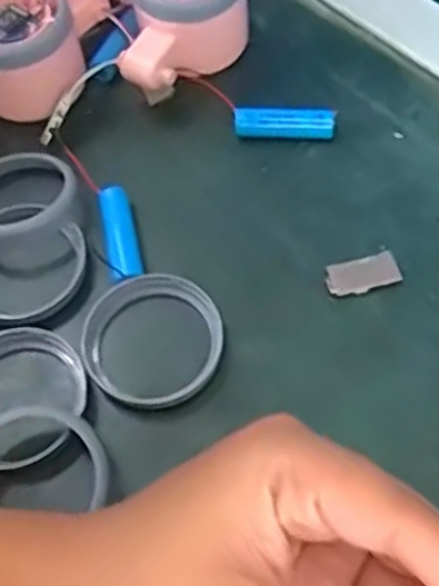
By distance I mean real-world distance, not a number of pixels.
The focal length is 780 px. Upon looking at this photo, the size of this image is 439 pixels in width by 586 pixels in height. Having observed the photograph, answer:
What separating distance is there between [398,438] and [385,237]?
92 mm

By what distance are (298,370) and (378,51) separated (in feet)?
0.62

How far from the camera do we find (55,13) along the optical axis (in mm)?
372

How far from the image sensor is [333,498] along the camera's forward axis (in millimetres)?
197

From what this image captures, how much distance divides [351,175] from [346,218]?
25 mm

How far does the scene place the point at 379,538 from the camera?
0.632 feet

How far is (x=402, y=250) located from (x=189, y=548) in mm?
194

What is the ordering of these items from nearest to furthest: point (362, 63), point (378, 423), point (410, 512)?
point (410, 512) → point (378, 423) → point (362, 63)

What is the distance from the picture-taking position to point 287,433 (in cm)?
20.8

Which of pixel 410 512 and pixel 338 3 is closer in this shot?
pixel 410 512

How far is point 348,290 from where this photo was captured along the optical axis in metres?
0.34

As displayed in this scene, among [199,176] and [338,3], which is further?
[338,3]

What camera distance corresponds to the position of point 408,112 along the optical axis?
0.39m

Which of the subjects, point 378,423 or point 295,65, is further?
point 295,65

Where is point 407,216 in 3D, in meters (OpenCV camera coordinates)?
(0.087, -0.036, 0.359)

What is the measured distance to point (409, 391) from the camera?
32.7 cm

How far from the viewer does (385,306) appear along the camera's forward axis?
34.3 centimetres

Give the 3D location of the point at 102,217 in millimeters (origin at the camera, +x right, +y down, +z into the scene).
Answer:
(-54, -35, 364)

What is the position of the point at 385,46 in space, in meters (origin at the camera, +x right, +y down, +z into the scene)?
(0.091, -0.135, 0.415)

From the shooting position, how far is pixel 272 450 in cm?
20.6

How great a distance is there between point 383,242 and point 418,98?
90 millimetres

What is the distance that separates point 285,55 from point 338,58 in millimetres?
29

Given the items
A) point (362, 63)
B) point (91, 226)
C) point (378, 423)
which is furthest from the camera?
point (362, 63)
